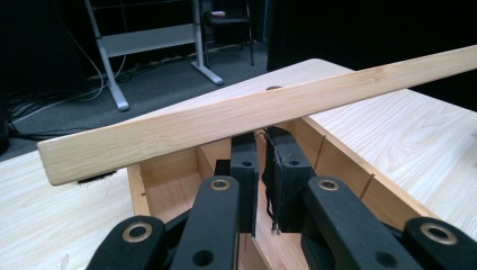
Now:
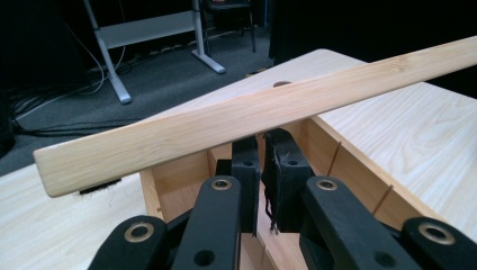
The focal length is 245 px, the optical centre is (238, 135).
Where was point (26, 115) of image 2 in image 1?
[23, 119]
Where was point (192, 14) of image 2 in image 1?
[193, 26]
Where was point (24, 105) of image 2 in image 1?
[21, 109]
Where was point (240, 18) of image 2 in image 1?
[239, 33]
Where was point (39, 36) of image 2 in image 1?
[42, 42]
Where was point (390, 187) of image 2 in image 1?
[371, 175]
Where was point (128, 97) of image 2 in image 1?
[126, 104]
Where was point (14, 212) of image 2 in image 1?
out of view
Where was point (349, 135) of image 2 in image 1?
[338, 136]
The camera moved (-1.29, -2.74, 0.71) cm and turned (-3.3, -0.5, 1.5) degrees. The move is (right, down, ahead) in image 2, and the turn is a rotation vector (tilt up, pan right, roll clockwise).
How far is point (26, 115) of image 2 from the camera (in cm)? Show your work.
Match in image 1: (23, 119)
Lens distortion: small
Without the rotation = (23, 119) rotated by (3.3, 0.5, -1.5) degrees = (25, 111)
Parallax in y = 111 - 115 = -4 px, too small to triangulate
Depth: about 156.5 cm
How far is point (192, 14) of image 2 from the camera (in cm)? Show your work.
Match in image 1: (193, 26)
Lens distortion: small
Without the rotation = (193, 26) rotated by (3.3, 0.5, -1.5) degrees = (191, 10)
Parallax in y = 10 - 14 = -4 px, too small to triangulate
Depth: about 197.1 cm
